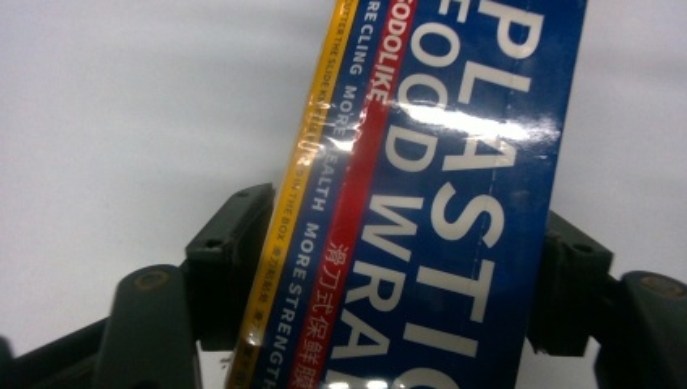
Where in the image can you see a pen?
can't see any pen
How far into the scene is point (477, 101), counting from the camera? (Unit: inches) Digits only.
2.8
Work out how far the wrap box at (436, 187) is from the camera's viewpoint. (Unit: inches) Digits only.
2.7
